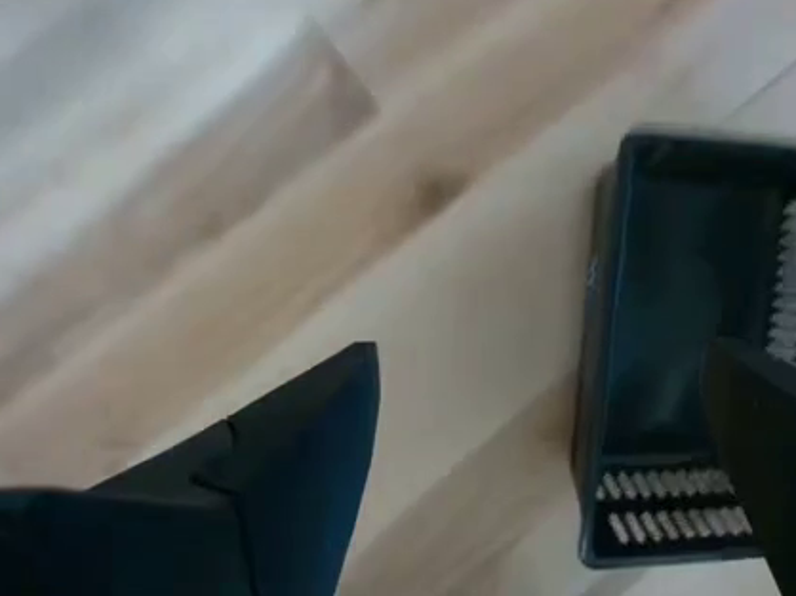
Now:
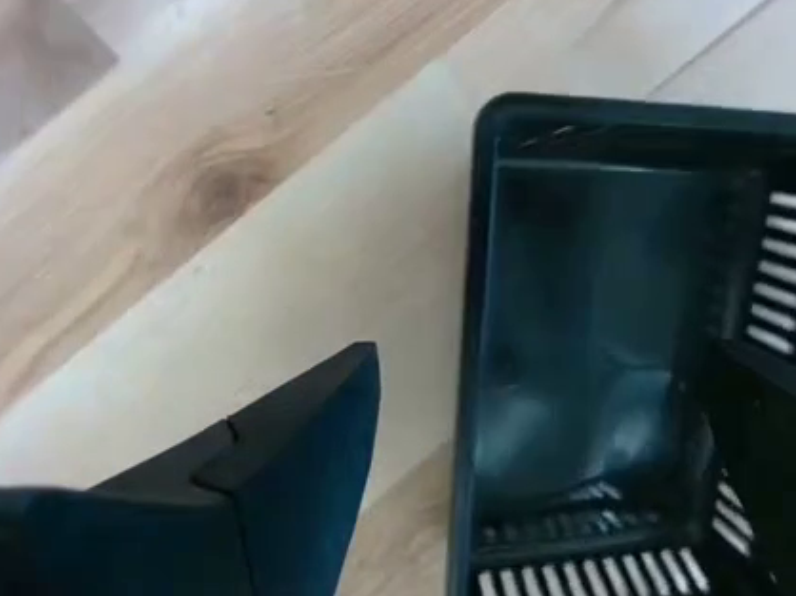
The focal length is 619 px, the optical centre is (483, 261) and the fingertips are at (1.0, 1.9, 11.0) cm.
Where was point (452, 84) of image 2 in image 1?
[578, 127]
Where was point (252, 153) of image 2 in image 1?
[452, 169]
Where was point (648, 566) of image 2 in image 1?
[705, 479]
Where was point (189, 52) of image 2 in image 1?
[424, 105]
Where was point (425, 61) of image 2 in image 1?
[562, 114]
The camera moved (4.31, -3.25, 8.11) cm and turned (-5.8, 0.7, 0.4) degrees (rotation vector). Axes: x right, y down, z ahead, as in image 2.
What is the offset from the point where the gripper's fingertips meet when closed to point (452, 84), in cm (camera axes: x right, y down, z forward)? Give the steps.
Match in image 1: (578, 127)
Lens distortion: small
With the camera's turn undone = (578, 127) rotated by (5.8, -0.7, -0.4) degrees = (572, 59)
Shift in x = 572 - 452 = 120 px
Pixels from centre = 572 - 483 = 89 px
Depth = (focal length * move right - pixels from centre * move ahead) / shift = (619 * 4.31 - 89 * 8.11) / 120 = (2667.89 - 721.79) / 120 = 1946.1 / 120 = 16.2 cm
Right of the camera = (x - centre x) * depth / focal length = (452 - 483) * 16.2 / 619 = -0.8 cm
Down from the camera = (y - centre y) * depth / focal length = (84 - 261) * 16.2 / 619 = -4.6 cm
From the fingertips = (right, down, depth) - fingertips = (-0.8, -4.6, 16.2) - (1.0, 1.9, 11.0) = (-1.8, -6.5, 5.2) cm
If I closed now, would that point be between the fingertips? no
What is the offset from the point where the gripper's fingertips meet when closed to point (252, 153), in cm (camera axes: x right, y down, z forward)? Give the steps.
Match in image 1: (452, 169)
Lens distortion: small
With the camera's turn undone = (452, 169) rotated by (5.8, -0.7, -0.4) degrees = (443, 104)
Shift in x = 443 - 252 = 191 px
Pixels from centre = 443 - 483 = -40 px
Depth = (focal length * move right - pixels from centre * move ahead) / shift = (619 * 4.31 - (-40) * 8.11) / 191 = (2667.89 - (-324.4)) / 191 = 2992.29 / 191 = 15.7 cm
Right of the camera = (x - centre x) * depth / focal length = (252 - 483) * 15.7 / 619 = -5.9 cm
Down from the camera = (y - centre y) * depth / focal length = (153 - 261) * 15.7 / 619 = -2.7 cm
From the fingertips = (right, down, depth) - fingertips = (-5.9, -2.7, 15.7) - (1.0, 1.9, 11.0) = (-6.9, -4.6, 4.7) cm
If I closed now, would that point be between the fingertips? no
